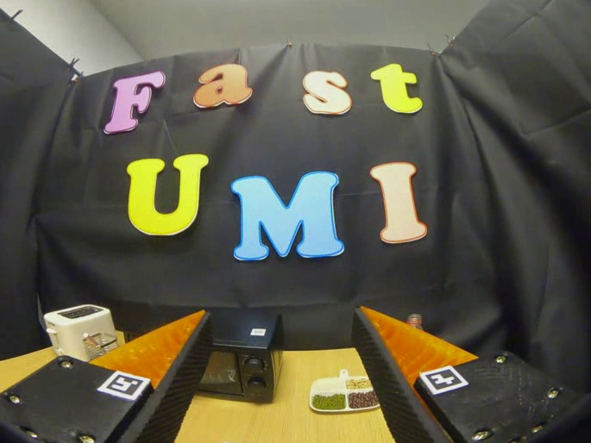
Q1. Estimate how far from the lens the oven at pixel (241, 370) is. Report lengths in cm.
A1. 46

Q2. Tell me which of the white divided dish at pixel (344, 393) and point (307, 4) sits nearer to the lens.
A2. white divided dish at pixel (344, 393)

Q3. Quick one: depth of point (432, 299), in cm?
A3. 82

Q4. I'm trying to figure out how much farther back point (121, 28) is than point (234, 50). Any idea, in cm?
A4. 60

